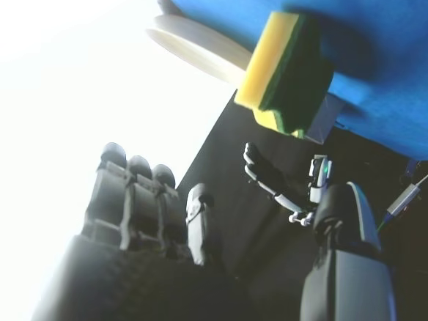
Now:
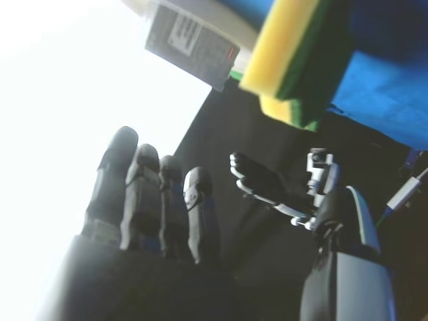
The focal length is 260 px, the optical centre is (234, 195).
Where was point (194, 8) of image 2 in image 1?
[204, 40]
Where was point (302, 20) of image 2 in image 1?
[279, 51]
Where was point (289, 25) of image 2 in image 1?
[270, 54]
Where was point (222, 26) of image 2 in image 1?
[227, 53]
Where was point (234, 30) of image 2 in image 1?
[237, 56]
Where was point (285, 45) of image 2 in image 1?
[267, 69]
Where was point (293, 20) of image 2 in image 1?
[273, 51]
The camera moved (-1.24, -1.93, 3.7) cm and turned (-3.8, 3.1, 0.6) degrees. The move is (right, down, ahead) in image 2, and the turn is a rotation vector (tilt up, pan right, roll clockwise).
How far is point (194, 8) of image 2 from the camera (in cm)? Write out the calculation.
Same point in image 1: (204, 40)
Lens distortion: too large to triangulate
Estimated depth: about 19.9 cm
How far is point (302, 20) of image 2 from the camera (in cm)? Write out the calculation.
Same point in image 1: (279, 51)
Lens distortion: too large to triangulate
Estimated depth: about 11.5 cm
